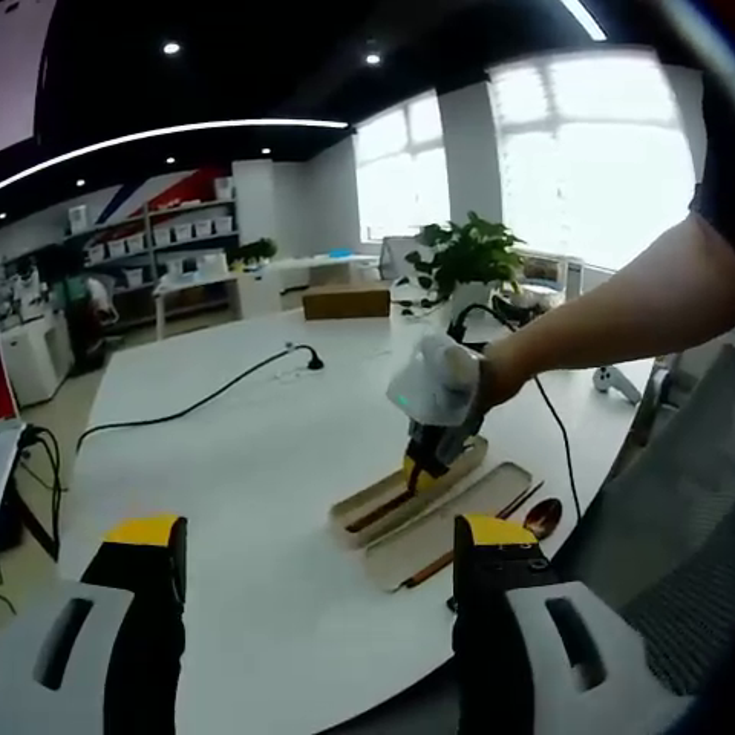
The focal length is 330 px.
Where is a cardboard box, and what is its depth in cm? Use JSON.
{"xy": [351, 299], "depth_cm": 109.2}
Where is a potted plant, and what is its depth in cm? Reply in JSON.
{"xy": [473, 256], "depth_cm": 96.2}
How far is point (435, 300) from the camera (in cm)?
102.6
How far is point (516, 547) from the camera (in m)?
0.08
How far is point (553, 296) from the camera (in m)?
1.08
